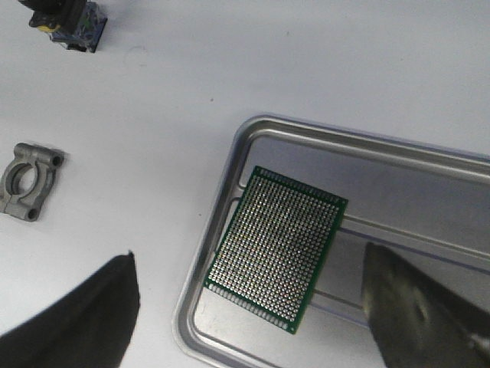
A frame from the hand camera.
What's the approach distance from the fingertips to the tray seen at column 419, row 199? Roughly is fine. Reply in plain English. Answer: In the pointing direction, the distance still to close between the jaws and the tray is 9 cm.
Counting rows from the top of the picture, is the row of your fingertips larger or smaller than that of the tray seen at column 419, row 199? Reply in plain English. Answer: The row number is larger for the fingertips.
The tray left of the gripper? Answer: no
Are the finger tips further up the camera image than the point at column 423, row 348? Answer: Yes.
